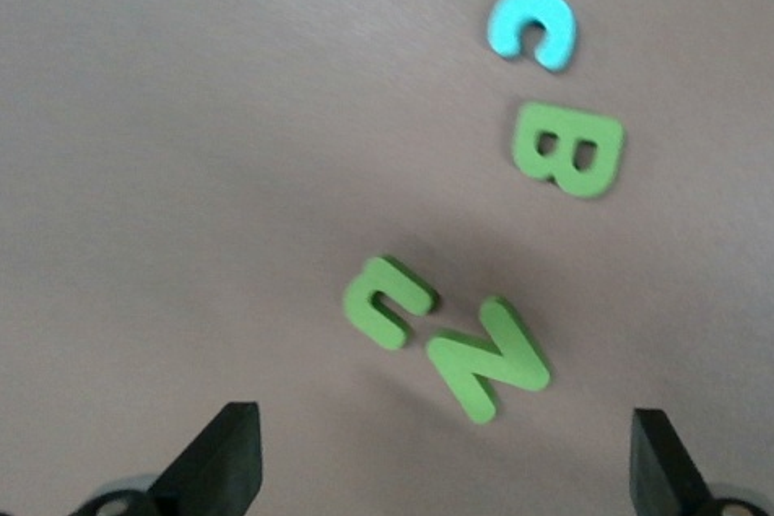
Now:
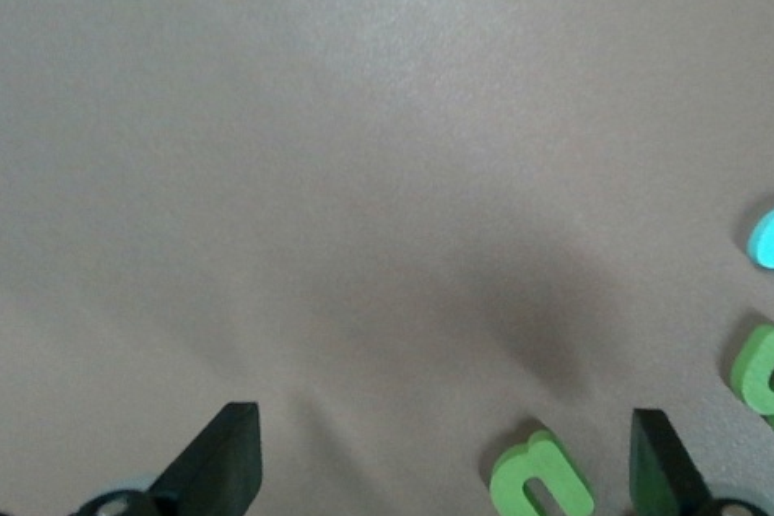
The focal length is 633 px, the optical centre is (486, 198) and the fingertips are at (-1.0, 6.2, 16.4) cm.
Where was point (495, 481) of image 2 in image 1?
[344, 303]
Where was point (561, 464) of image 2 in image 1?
[393, 273]
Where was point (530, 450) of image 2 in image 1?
[366, 269]
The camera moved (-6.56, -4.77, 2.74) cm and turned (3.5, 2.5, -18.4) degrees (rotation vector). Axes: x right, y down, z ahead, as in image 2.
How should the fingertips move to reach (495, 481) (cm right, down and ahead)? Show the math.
In image 1: (344, 303)
Lens distortion: small
Corrected for the turn = (344, 303) rotated by (-3.5, -2.5, 18.4) degrees = (281, 288)
Disparity in x = 281 − 495 = -214 px
Pixels from centre = 281 − 486 = -205 px
Depth = (focal length × move right − pixels from centre × move ahead) ÷ disparity = (633 × (-6.56) − (-205) × 2.74) ÷ (-214) = (-4152.48 − (-561.7)) ÷ (-214) = -3590.78 ÷ (-214) = 16.8 cm
Right of the camera = (x − centre x) × depth ÷ focal length = (495 − 486) × 16.8 ÷ 633 = 0.2 cm
Down from the camera = (y − centre y) × depth ÷ focal length = (481 − 198) × 16.8 ÷ 633 = 7.5 cm
From the fingertips = (right, down, depth) − fingertips = (0.2, 7.5, 16.8) − (-1.0, 6.2, 16.4) = (1.2, 1.3, 0.4) cm
Between the fingers? maybe
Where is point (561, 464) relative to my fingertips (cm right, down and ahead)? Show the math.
In image 1: (393, 273)
Lens distortion: small
Corrected for the turn = (393, 273) rotated by (-3.5, -2.5, 18.4) degrees = (339, 274)
Disparity in x = 339 − 561 = -222 px
Pixels from centre = 339 − 486 = -147 px
Depth = (focal length × move right − pixels from centre × move ahead) ÷ disparity = (633 × (-6.56) − (-147) × 2.74) ÷ (-222) = (-4152.48 − (-402.78)) ÷ (-222) = -3749.7 ÷ (-222) = 16.9 cm
Right of the camera = (x − centre x) × depth ÷ focal length = (561 − 486) × 16.9 ÷ 633 = 2.0 cm
Down from the camera = (y − centre y) × depth ÷ focal length = (464 − 198) × 16.9 ÷ 633 = 7.1 cm
From the fingertips = (right, down, depth) − fingertips = (2.0, 7.1, 16.9) − (-1.0, 6.2, 16.4) = (3.0, 0.9, 0.5) cm
Between the fingers? maybe
